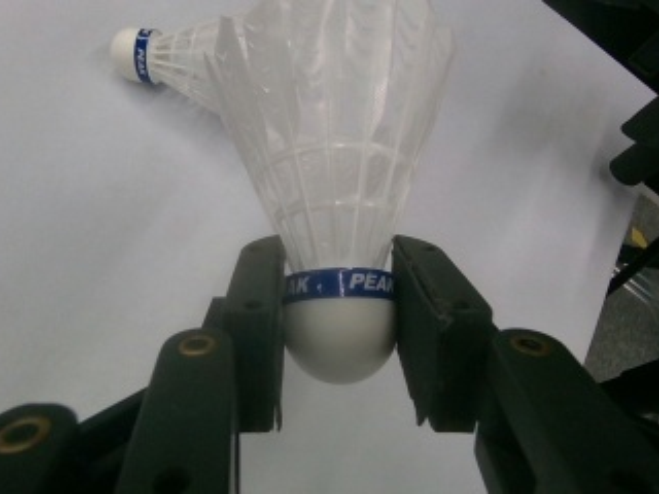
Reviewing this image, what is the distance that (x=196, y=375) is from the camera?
0.061 meters

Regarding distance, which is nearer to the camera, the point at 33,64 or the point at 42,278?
the point at 42,278

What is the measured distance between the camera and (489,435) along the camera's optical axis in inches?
2.95

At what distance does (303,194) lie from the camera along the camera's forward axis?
0.272ft

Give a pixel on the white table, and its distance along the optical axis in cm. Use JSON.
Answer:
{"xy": [13, 225], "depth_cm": 18.3}

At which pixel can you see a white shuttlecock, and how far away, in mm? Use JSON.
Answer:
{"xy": [336, 194], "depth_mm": 81}

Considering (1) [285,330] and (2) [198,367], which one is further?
(1) [285,330]

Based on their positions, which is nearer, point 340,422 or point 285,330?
point 285,330

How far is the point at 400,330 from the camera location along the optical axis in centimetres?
9.4

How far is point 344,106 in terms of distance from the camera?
0.078 meters

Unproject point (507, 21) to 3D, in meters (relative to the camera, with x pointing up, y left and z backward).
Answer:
(0.183, -0.143, -0.372)

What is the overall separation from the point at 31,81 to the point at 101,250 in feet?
0.317

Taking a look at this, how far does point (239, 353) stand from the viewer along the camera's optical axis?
7.4cm

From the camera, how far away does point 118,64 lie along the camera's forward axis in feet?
0.710

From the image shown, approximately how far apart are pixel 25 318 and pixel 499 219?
0.260 metres

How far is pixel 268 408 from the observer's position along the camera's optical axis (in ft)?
0.249

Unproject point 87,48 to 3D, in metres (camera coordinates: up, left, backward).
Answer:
(0.106, 0.129, -0.227)

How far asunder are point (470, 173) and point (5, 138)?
25.9cm

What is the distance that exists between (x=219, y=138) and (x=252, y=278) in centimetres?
16.9
